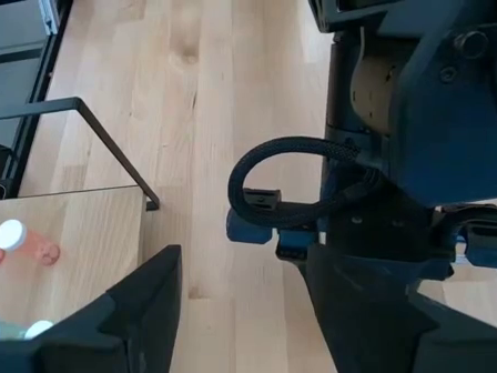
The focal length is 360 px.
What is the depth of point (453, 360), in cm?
5.1
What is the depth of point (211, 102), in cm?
46.3
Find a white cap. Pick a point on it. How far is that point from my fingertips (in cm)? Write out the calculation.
Where the fingertips would meet: at (254, 261), depth ≈ 10.9 cm
White cap: at (10, 234), depth ≈ 30.7 cm
Ahead = object depth − fingertip depth = 30.7 − 10.9 = 19.8 cm
Right of the fingertips ≈ -19.0 cm
Down from the fingertips ≈ 1.2 cm
Distance = √(ahead² + right² + down²) = √(19.8² + (-19.0)² + 1.2²) = 27.5 cm
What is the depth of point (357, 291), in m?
0.08
